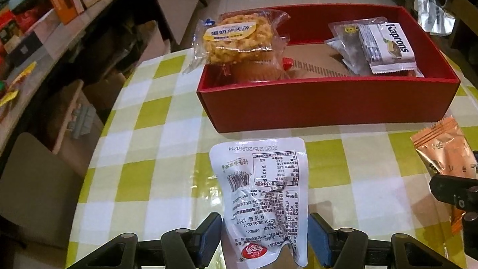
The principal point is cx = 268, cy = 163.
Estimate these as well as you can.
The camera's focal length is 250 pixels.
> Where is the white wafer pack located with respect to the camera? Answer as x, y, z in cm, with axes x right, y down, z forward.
(14.3, -13.3, 24.5)
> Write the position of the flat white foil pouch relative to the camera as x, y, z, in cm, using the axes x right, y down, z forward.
(-0.2, 1.9, 15.2)
